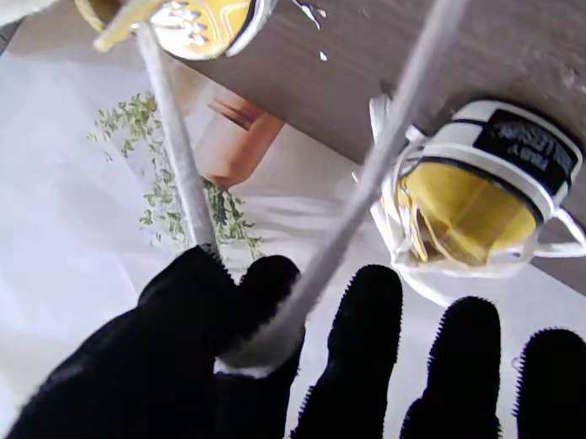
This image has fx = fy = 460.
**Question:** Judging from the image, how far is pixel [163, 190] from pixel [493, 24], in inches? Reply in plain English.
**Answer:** The segment joining pixel [163, 190] and pixel [493, 24] has a length of 19 in.

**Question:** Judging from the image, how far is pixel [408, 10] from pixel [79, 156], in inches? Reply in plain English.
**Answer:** The segment joining pixel [408, 10] and pixel [79, 156] has a length of 21 in.

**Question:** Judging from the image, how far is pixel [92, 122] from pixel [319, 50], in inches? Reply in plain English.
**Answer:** The segment joining pixel [92, 122] and pixel [319, 50] has a length of 17 in.

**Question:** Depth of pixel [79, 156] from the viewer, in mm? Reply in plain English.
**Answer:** In this image, the depth of pixel [79, 156] is roughly 596 mm.

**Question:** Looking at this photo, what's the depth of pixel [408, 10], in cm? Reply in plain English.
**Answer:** In this image, the depth of pixel [408, 10] is roughly 18 cm.

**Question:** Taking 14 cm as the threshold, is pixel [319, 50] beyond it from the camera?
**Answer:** yes

